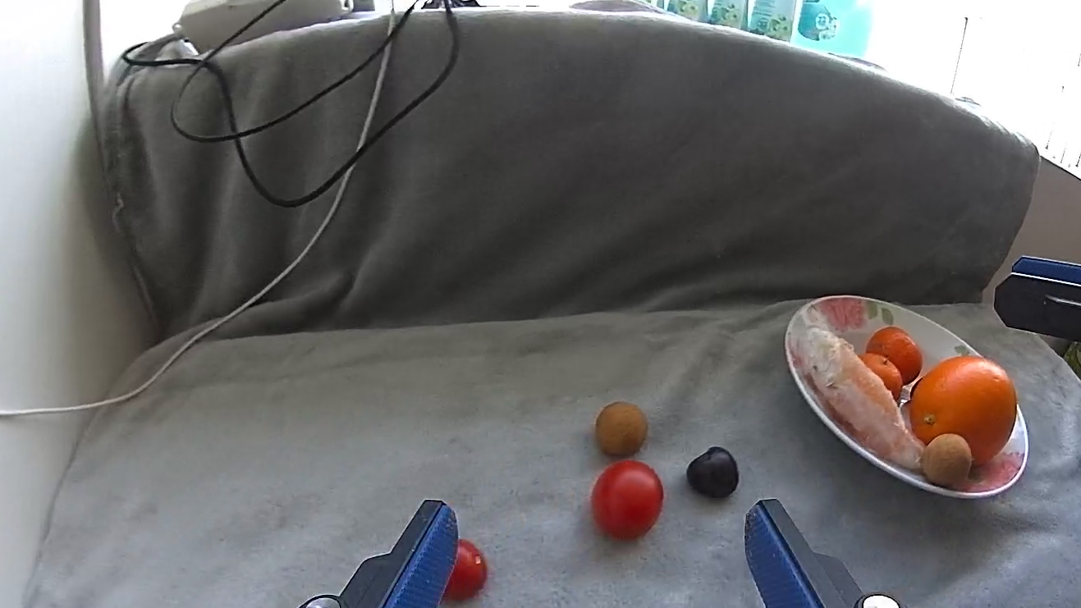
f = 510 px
Question: With an aperture of 0.5in, is the gripper too narrow for the dark plum?
A. No B. Yes
Answer: B

Question: From the flowered plate at (998, 479) to the dark plum at (712, 473): what is the 3D move in camera-relative left/right, up/down and forward/back?
A. right: 7in; up: 1in; forward: 1in B. left: 7in; up: 1in; forward: 1in
Answer: B

Question: Compared with the large cherry tomato at (626, 500), is the flowered plate at (998, 479) further right or left in the photo?
A. right B. left
Answer: A

